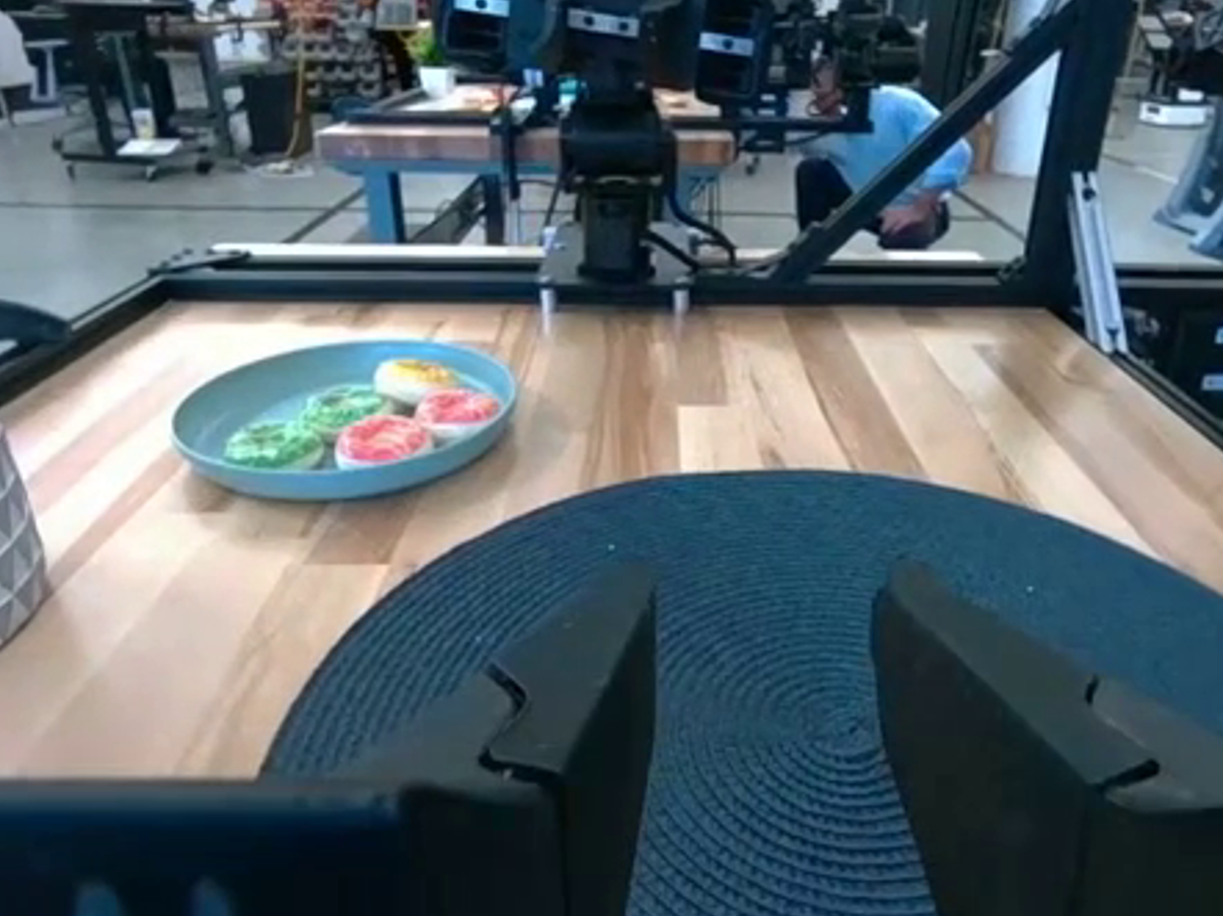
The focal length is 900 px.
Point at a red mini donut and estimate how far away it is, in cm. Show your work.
Location: (388, 438)
Endpoints: (336, 441), (430, 441)
Apparent size = 430 - 336 = 94 px
Physical size ~ 4.9 cm
Depth = focal length * physical size / apparent size = 900 * 4.9 / 94 = 46.9 cm
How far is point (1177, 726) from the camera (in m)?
0.07
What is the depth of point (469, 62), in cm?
51.9
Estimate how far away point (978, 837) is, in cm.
7.7
